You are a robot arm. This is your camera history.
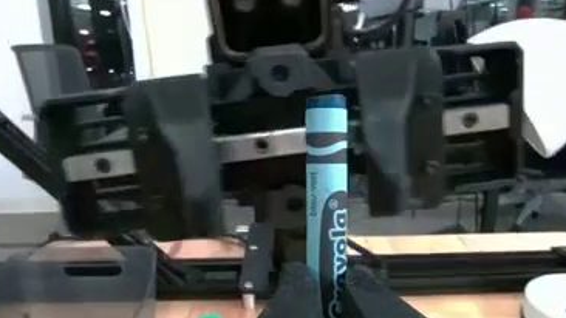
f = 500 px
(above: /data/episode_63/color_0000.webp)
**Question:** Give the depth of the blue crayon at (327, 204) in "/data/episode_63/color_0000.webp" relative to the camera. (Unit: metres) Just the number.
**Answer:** 0.101

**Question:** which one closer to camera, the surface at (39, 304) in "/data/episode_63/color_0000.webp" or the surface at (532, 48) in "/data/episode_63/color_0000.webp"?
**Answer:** surface at (532, 48) in "/data/episode_63/color_0000.webp"

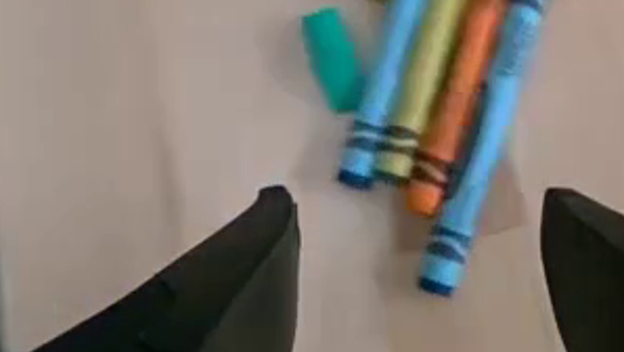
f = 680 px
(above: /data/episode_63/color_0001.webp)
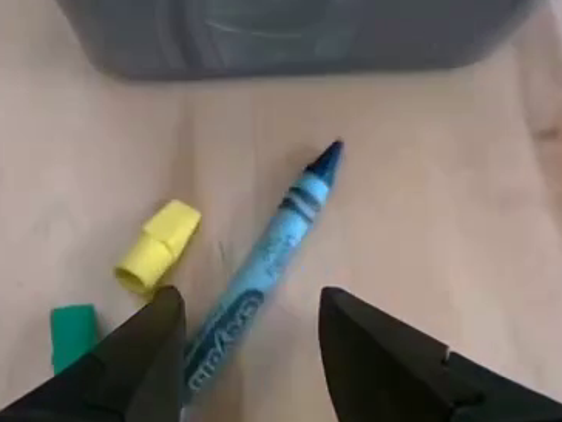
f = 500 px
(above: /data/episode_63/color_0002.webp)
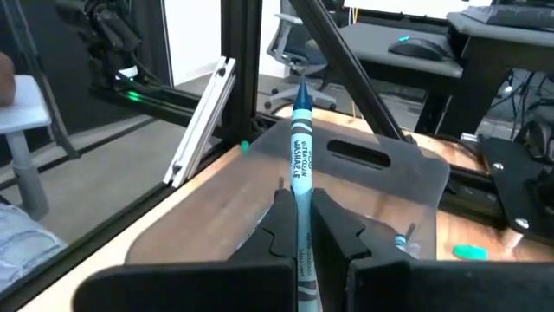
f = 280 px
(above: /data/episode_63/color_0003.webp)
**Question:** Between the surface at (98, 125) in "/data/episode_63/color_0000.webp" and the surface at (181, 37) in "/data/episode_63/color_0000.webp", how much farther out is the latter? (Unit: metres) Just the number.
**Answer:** 2.645

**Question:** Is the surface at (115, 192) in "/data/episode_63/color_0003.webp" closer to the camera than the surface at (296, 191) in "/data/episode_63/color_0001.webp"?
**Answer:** No

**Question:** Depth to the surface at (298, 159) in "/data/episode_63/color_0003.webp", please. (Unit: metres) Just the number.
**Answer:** 0.107

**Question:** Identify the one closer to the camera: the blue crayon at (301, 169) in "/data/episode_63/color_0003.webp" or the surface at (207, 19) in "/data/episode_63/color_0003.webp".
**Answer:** blue crayon at (301, 169) in "/data/episode_63/color_0003.webp"

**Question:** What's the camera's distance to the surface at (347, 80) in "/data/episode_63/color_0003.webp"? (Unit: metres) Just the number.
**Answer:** 0.273

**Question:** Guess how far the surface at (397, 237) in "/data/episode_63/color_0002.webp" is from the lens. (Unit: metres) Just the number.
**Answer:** 0.127

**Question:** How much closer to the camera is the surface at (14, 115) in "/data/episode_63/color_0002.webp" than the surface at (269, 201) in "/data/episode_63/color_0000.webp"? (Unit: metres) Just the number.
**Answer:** 0.082

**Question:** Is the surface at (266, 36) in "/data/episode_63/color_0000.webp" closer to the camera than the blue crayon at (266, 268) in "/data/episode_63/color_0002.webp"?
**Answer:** No

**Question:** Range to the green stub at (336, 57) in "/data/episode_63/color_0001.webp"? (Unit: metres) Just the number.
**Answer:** 0.161

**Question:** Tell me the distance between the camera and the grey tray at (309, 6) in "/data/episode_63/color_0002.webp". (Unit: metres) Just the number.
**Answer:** 0.114

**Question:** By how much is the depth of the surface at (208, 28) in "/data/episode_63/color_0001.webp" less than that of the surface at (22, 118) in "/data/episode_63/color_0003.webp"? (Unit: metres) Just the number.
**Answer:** 0.338

